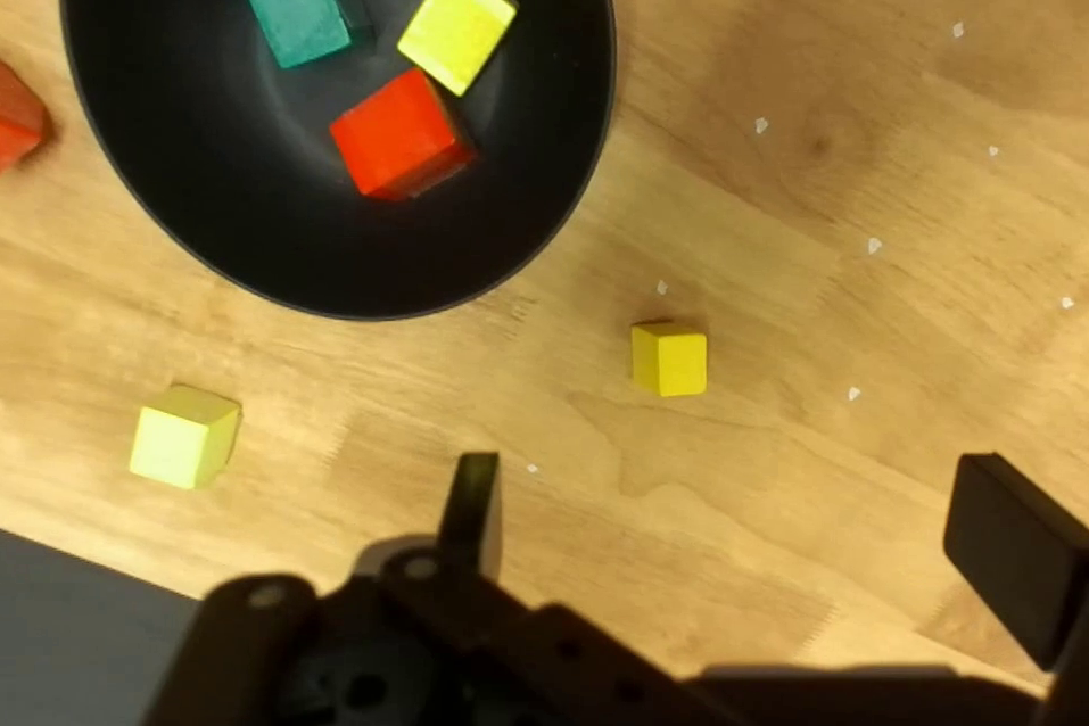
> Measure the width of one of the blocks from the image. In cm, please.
3.4 cm
